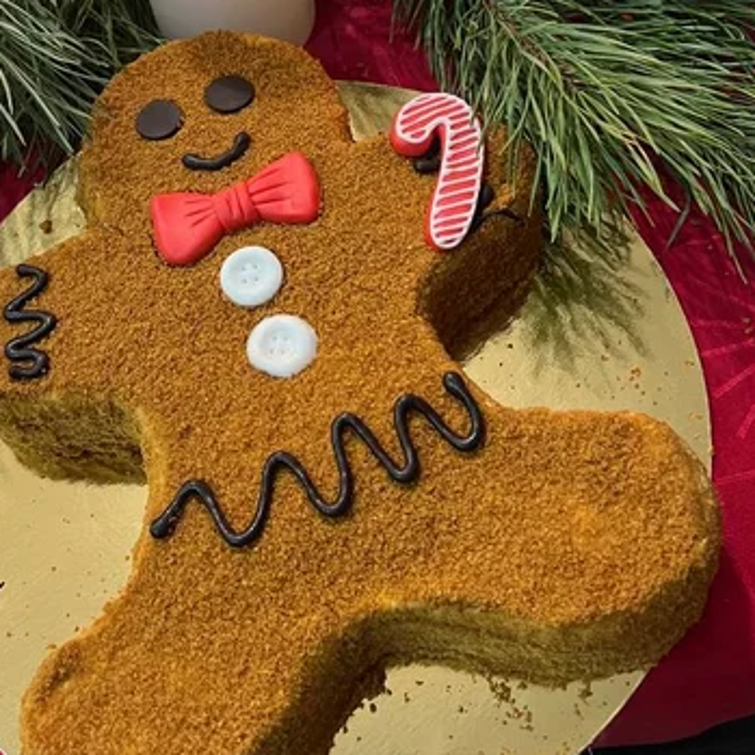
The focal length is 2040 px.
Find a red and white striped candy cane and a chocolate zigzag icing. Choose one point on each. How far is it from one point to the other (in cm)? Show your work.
Red and white striped candy cane: at (453, 161), depth ≈ 79.5 cm
Chocolate zigzag icing: at (340, 457), depth ≈ 73.8 cm
Offset across the image ≈ 11.7 cm
Depth offset = 79.5 - 73.8 = 5.7 cm
Total distance = √(offset across the image² + depth offset²) = √(11.7² + 5.7²) = 13.0 cm
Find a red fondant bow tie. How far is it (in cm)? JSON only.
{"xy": [234, 208], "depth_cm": 79.7}
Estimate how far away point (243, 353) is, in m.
0.77
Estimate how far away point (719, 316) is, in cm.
82.6
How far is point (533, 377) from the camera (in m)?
0.80
